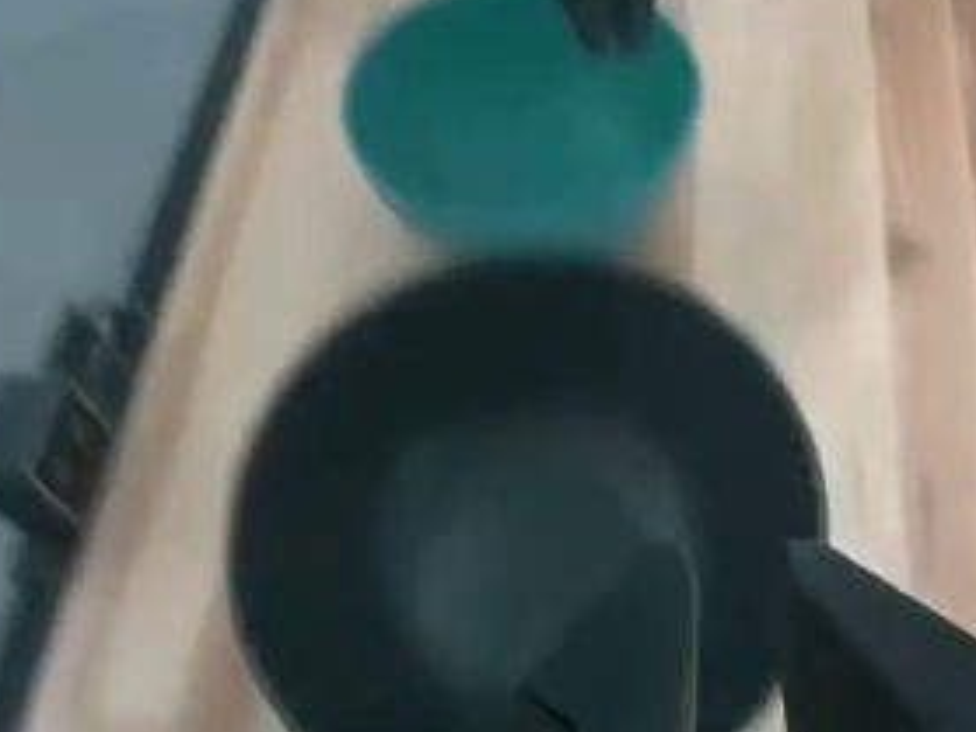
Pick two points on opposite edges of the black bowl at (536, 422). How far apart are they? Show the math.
Physical size: about 15.0 cm
Edges: (231, 546), (819, 487)
Size in pixels = sqrt((819 - 231)^2 + (546 - 487)^2) = 591 px
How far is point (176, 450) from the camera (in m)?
0.465
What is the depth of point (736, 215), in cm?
52.8
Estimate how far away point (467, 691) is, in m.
0.316
